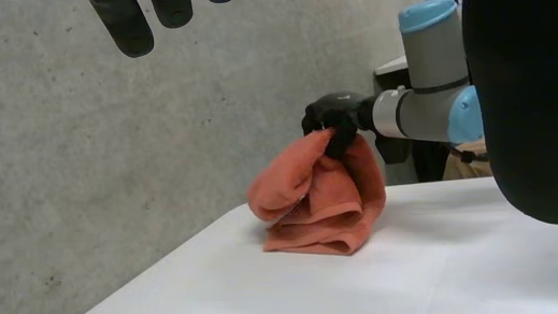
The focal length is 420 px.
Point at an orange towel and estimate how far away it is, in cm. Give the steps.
Pixel: (325, 202)
Opposite edges: (259, 218), (381, 176)
Span in pixels = √((381 − 259)² + (218 − 176)²) = 129 px
Physical span ≈ 20.4 cm
Depth = focal length × physical span ÷ span in pixels = 420 × 20.4 ÷ 129 = 66.4 cm
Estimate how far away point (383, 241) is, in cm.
59.9
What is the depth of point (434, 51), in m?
0.49
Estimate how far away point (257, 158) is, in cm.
109.0
